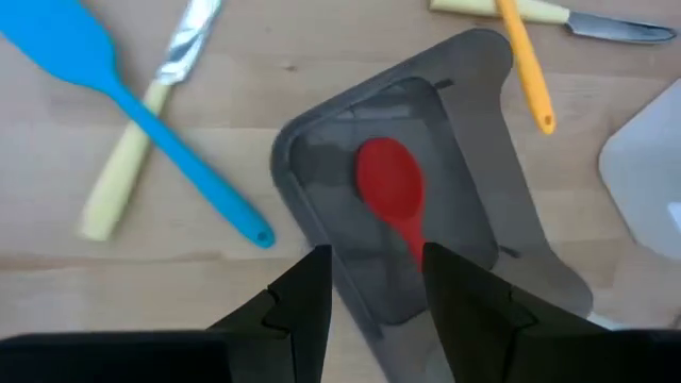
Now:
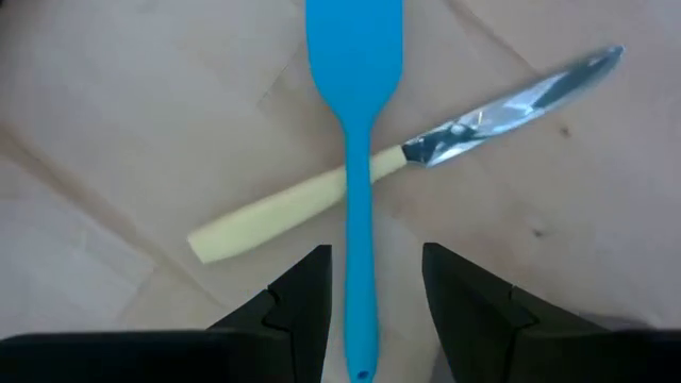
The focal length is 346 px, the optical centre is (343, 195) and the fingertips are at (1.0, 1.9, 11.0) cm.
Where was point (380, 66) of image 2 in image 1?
[81, 38]
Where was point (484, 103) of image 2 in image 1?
[179, 18]
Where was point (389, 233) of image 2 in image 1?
[202, 138]
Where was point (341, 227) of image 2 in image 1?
[168, 158]
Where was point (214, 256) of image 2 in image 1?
[104, 230]
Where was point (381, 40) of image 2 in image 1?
[66, 22]
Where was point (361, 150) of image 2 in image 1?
[130, 102]
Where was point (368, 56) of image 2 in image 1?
[68, 37]
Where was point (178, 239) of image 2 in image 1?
[74, 239]
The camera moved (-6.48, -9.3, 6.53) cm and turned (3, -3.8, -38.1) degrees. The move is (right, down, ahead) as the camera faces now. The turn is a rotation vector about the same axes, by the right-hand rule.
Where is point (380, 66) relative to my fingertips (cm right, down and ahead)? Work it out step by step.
Match in image 1: (81, 38)
Lens distortion: small
With the camera's turn undone = (81, 38) rotated by (-3, 3.8, 38.1) degrees = (256, -49)
Parallax in x = 256 - 380 = -124 px
Pixels from centre = 256 - 343 = -87 px
Depth = (focal length × move right - pixels from centre × move ahead) / parallax = (346 × (-6.48) - (-87) × 6.53) / (-124) = (-2242.08 - (-568.11)) / (-124) = -1673.97 / (-124) = 13.5 cm
Right of the camera = (x - centre x) × depth / focal length = (380 - 343) × 13.5 / 346 = 1.4 cm
Down from the camera = (y - centre y) × depth / focal length = (66 - 195) × 13.5 / 346 = -5.0 cm
From the fingertips = (right, down, depth) - fingertips = (1.4, -5.0, 13.5) - (1.0, 1.9, 11.0) = (0.4, -6.9, 2.5) cm
Between the fingers? no
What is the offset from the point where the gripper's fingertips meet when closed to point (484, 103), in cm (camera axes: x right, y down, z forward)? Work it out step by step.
Match in image 1: (179, 18)
Lens distortion: small
With the camera's turn undone = (179, 18) rotated by (-3, 3.8, 38.1) degrees = (339, -11)
Parallax in x = 339 - 484 = -145 px
Pixels from centre = 339 - 343 = -4 px
Depth = (focal length × move right - pixels from centre × move ahead) / parallax = (346 × (-6.48) - (-4) × 6.53) / (-145) = (-2242.08 - (-26.12)) / (-145) = -2215.96 / (-145) = 15.3 cm
Right of the camera = (x - centre x) × depth / focal length = (484 - 343) × 15.3 / 346 = 6.2 cm
Down from the camera = (y - centre y) × depth / focal length = (103 - 195) × 15.3 / 346 = -4.1 cm
From the fingertips = (right, down, depth) - fingertips = (6.2, -4.1, 15.3) - (1.0, 1.9, 11.0) = (5.2, -6.0, 4.3) cm
Between the fingers? no
